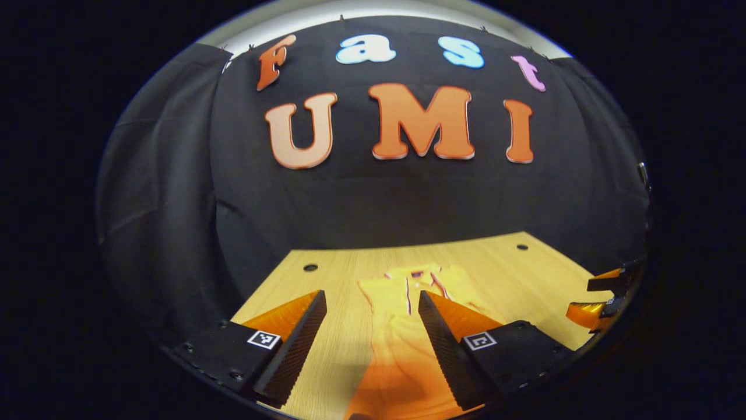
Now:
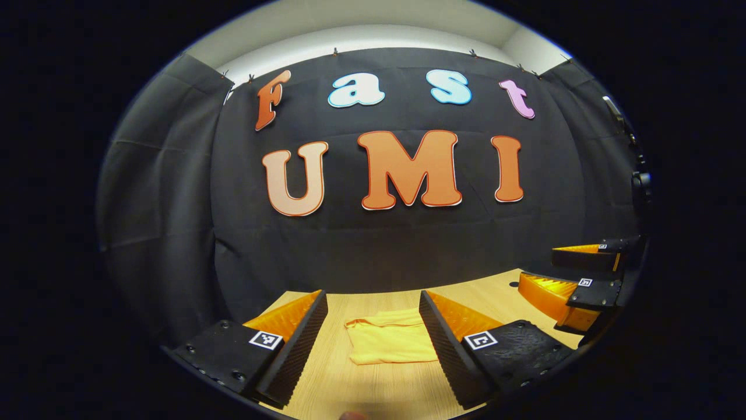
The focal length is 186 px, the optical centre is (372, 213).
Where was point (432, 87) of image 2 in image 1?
[445, 50]
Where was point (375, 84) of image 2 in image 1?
[385, 44]
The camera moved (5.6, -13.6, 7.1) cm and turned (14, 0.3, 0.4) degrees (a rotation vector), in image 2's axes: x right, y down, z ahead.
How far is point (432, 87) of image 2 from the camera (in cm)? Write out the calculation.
Match in image 1: (445, 50)
Lens distortion: too large to triangulate
Estimated depth ~ 61.2 cm
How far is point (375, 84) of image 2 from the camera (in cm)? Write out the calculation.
Match in image 1: (385, 44)
Lens distortion: too large to triangulate
Estimated depth ~ 60.8 cm
